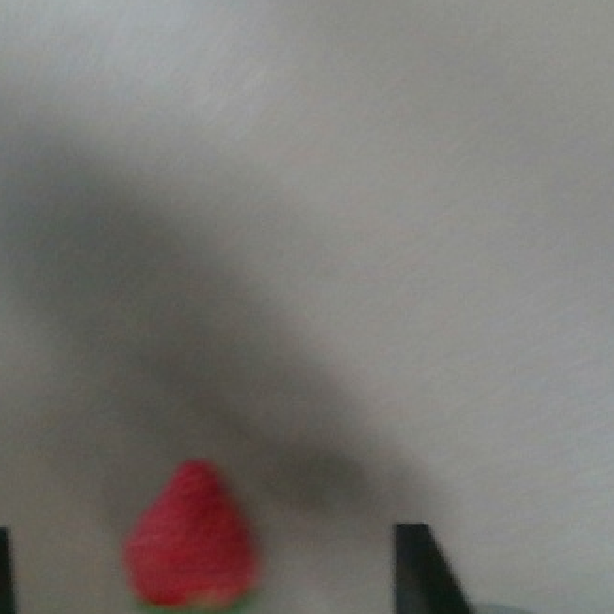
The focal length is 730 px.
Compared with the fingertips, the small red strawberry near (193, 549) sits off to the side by 0.4 cm left.
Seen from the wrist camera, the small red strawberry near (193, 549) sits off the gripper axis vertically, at 1.3 cm down.
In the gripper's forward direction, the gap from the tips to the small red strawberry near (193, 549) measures 2.4 cm.
